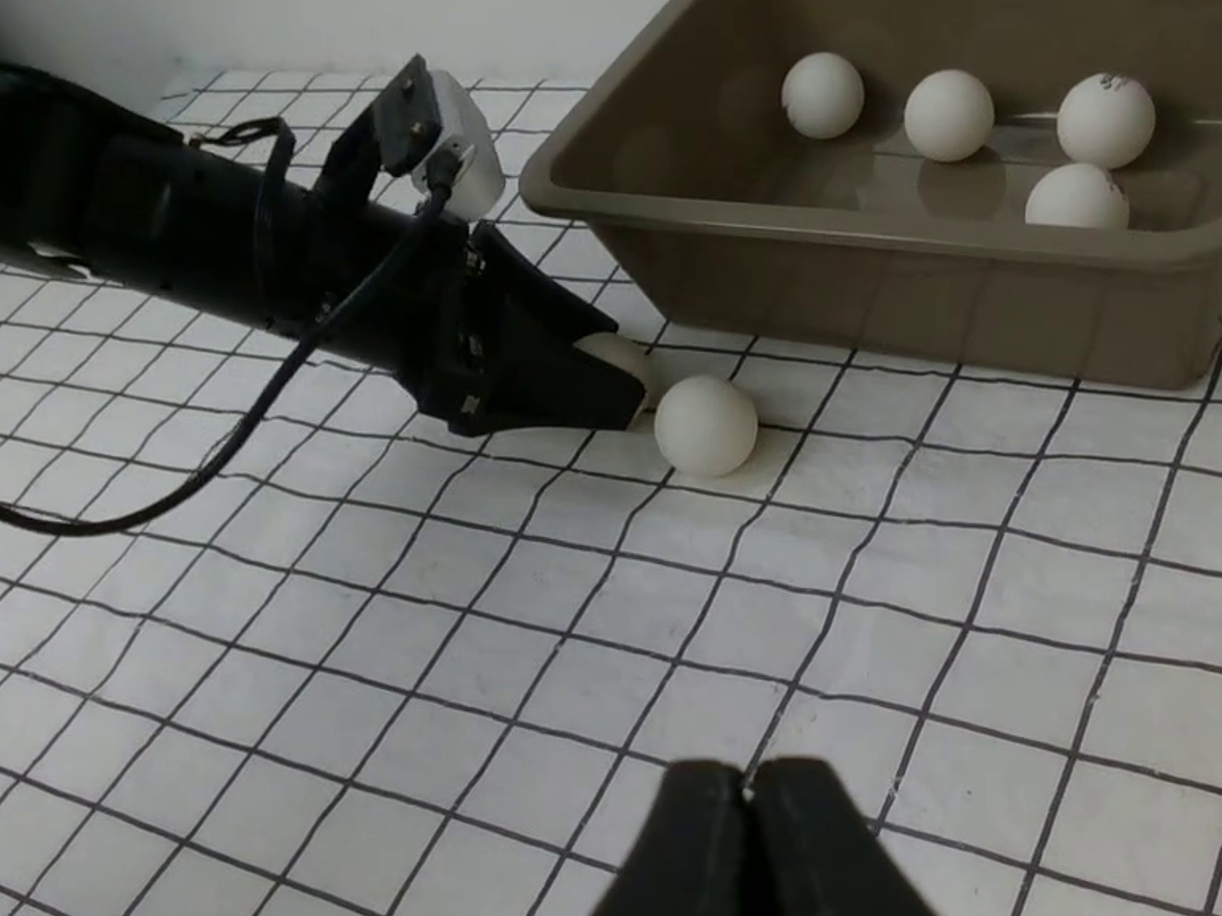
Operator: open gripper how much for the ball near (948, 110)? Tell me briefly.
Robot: I'd estimate 4.2 centimetres.
